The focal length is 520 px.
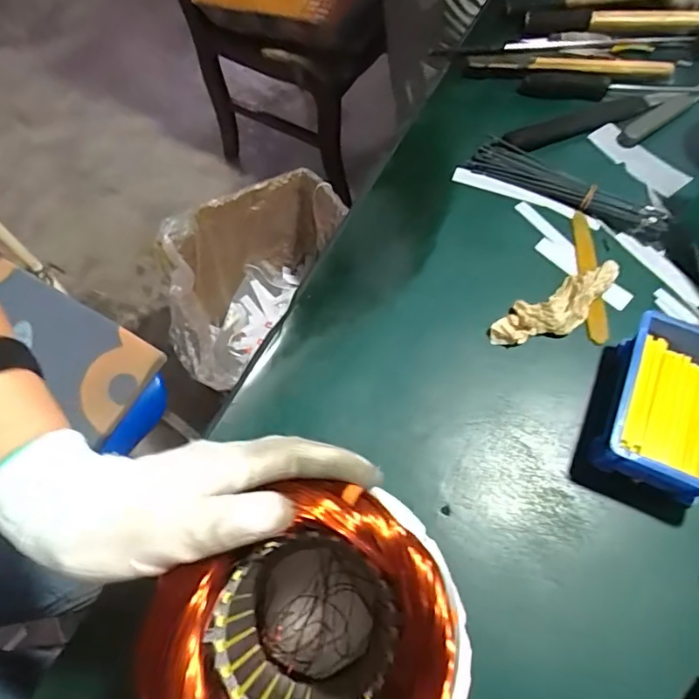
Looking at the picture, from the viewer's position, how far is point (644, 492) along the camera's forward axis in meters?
0.444

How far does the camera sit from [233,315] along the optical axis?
3.814ft

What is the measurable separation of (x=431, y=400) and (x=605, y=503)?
6.78 inches

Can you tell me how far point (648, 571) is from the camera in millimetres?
420

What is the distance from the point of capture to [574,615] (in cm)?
41.3

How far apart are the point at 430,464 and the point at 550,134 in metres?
0.424

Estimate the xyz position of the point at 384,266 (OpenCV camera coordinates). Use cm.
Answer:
(3.7, -9.0, 55.8)

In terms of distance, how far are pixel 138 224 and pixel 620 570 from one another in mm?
1658

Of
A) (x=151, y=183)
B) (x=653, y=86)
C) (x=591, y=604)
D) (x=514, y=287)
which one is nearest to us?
(x=591, y=604)

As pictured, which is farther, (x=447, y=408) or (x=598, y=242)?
(x=598, y=242)

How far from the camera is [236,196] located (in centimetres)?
103.3

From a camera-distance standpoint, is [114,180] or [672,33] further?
[114,180]

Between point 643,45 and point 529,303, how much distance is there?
430 millimetres

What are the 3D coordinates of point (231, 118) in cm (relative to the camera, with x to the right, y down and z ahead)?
(-34.1, -66.5, 148.7)

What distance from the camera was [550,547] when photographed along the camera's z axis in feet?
1.424

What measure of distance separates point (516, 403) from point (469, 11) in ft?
2.609

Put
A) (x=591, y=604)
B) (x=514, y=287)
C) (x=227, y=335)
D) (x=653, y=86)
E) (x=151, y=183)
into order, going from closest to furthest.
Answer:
1. (x=591, y=604)
2. (x=514, y=287)
3. (x=653, y=86)
4. (x=227, y=335)
5. (x=151, y=183)

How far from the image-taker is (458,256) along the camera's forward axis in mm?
552

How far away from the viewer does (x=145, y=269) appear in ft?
5.032

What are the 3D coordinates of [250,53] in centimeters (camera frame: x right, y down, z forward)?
(-23.0, -68.5, 119.8)

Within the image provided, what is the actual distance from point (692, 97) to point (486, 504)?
572 millimetres

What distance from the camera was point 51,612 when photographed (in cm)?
56.3

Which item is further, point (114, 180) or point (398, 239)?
point (114, 180)
